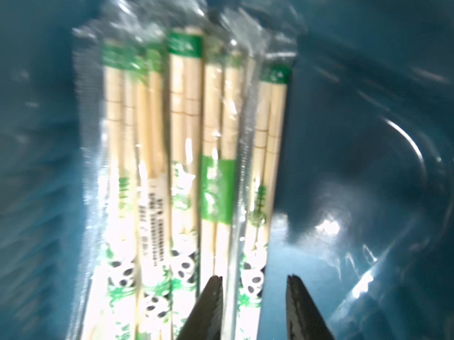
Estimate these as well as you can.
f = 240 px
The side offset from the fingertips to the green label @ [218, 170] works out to 1.3 cm to the left.
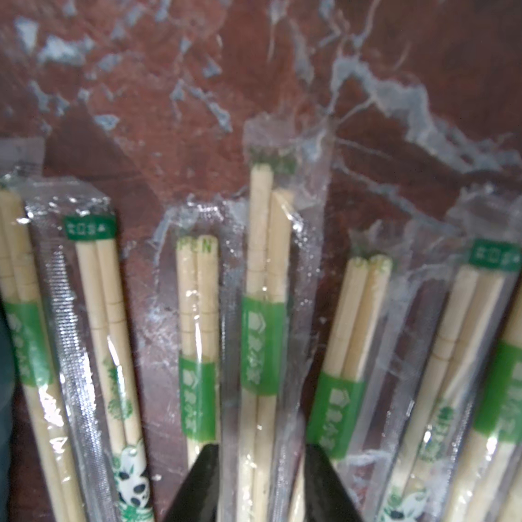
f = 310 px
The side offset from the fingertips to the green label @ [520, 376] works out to 6.8 cm to the right.
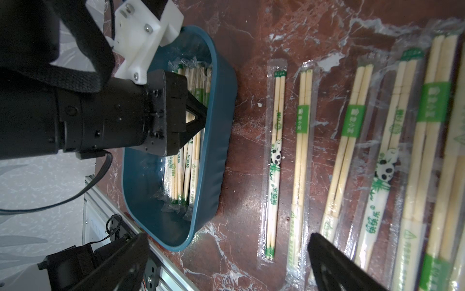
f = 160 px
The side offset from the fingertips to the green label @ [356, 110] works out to 11.2 cm to the right.
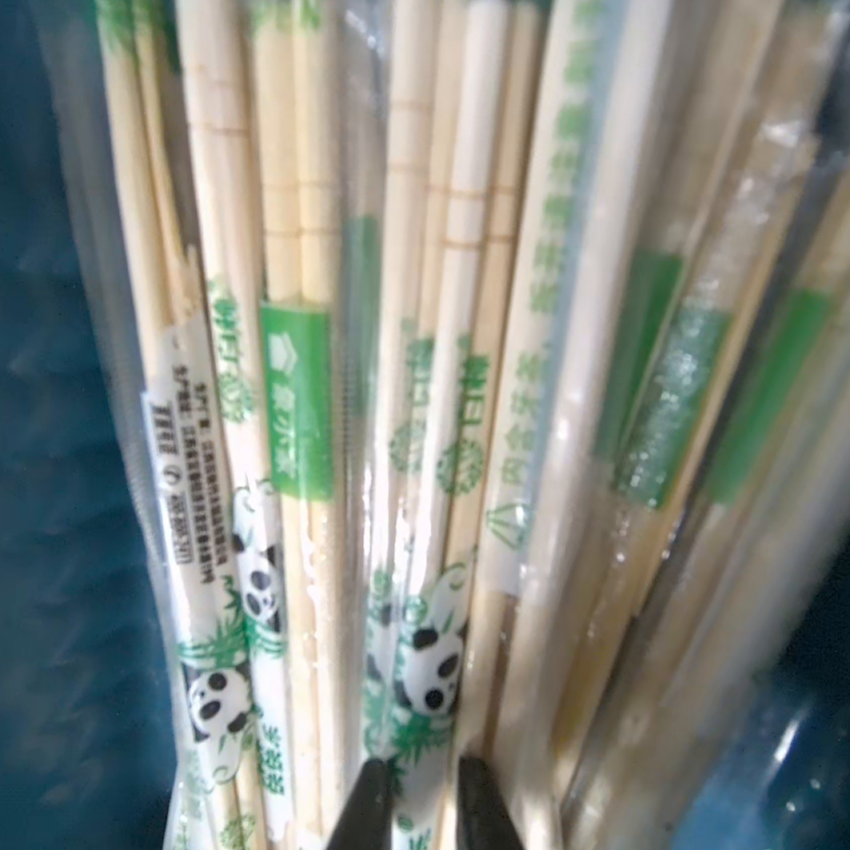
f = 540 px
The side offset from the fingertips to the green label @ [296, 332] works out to 1.8 cm to the left.
